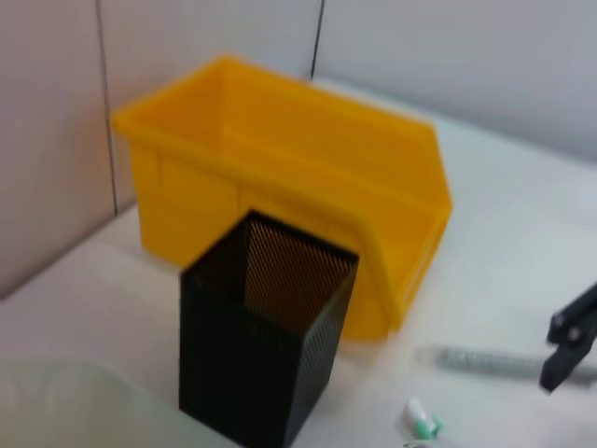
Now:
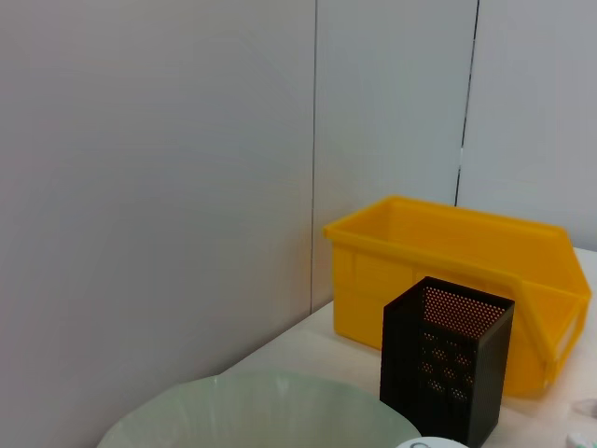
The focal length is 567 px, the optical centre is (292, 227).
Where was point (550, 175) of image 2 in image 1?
[426, 29]
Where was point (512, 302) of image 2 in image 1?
[357, 257]
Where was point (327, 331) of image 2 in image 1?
[134, 247]
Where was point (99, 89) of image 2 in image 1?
out of view
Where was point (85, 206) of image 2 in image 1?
out of view
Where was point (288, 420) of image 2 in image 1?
[36, 427]
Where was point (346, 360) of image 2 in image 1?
[151, 292]
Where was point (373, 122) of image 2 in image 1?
out of view
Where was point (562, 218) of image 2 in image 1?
[432, 84]
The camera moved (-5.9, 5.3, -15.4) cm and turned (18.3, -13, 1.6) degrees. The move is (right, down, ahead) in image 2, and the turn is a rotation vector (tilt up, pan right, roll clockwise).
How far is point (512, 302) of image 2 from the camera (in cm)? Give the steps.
In image 1: (357, 257)
Lens distortion: small
With the camera's turn undone = (357, 257) rotated by (-18.3, 13, -1.6) degrees = (508, 453)
Shift in y = 453 - 302 = 151 px
Pixels from centre = 453 - 227 = 226 px
Depth = (focal length · move down - pixels from centre · move ahead) / shift = (567 · 5.3 - 226 · (-15.4)) / 151 = (3005.1 - (-3480.4)) / 151 = 6485.5 / 151 = 43.0 cm
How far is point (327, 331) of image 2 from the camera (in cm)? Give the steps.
In image 1: (134, 247)
Lens distortion: small
With the camera's turn undone = (134, 247) rotated by (-18.3, 13, -1.6) degrees = (265, 436)
Shift in y = 436 - 331 = 105 px
Pixels from centre = 436 - 227 = 209 px
Depth = (focal length · move down - pixels from centre · move ahead) / shift = (567 · 5.3 - 209 · (-15.4)) / 105 = (3005.1 - (-3218.6)) / 105 = 6223.7 / 105 = 59.3 cm
